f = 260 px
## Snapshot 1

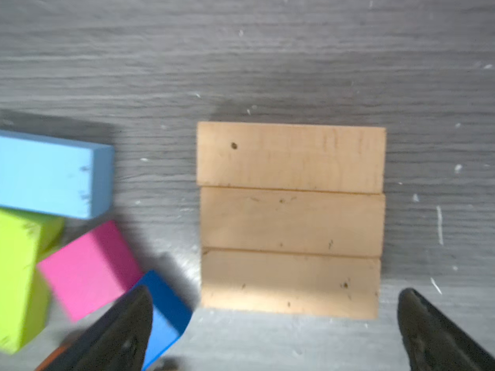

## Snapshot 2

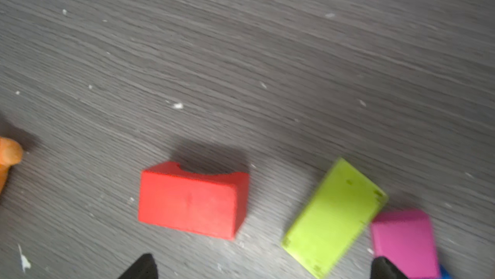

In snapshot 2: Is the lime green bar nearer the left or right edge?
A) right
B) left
A
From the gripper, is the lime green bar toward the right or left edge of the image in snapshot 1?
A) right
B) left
B
